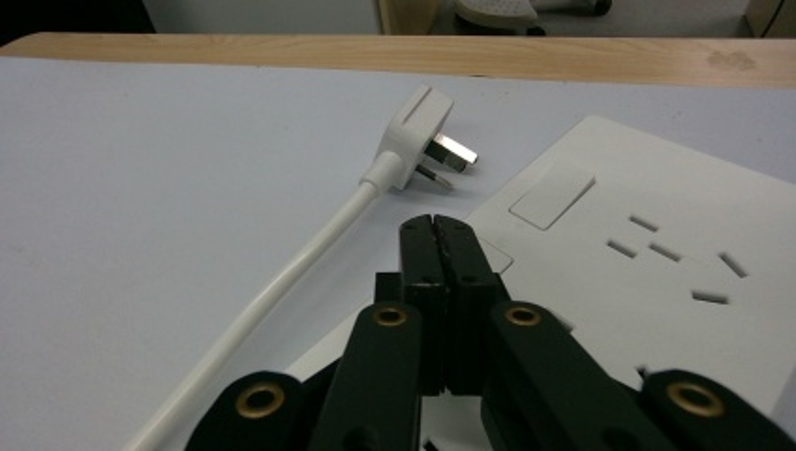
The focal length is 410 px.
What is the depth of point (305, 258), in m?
0.134
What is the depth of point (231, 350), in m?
0.123
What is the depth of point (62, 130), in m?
0.263
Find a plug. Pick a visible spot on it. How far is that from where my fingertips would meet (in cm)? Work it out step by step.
Where the fingertips would meet: pixel (429, 249), depth: about 11.2 cm
Plug: pixel (413, 139), depth: about 15.5 cm
Ahead = object depth - fingertip depth = 15.5 - 11.2 = 4.3 cm
Right of the fingertips: about -0.2 cm
Down from the fingertips: about -3.9 cm
Total distance = sqrt(ahead^2 + right^2 + down^2) = sqrt(4.3^2 + (-0.2)^2 + (-3.9)^2) = 5.8 cm
